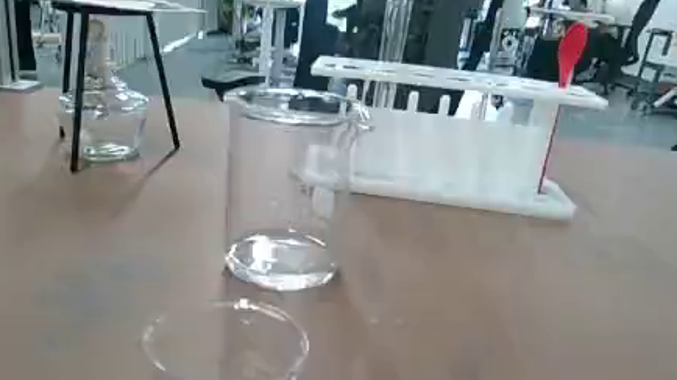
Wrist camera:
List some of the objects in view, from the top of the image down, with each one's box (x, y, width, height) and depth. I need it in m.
red spoon: [538, 23, 50, 170]; 0.483 m
white test tube rack: [312, 56, 296, 164]; 0.493 m
clear glass beaker: [226, 87, 142, 204]; 0.305 m

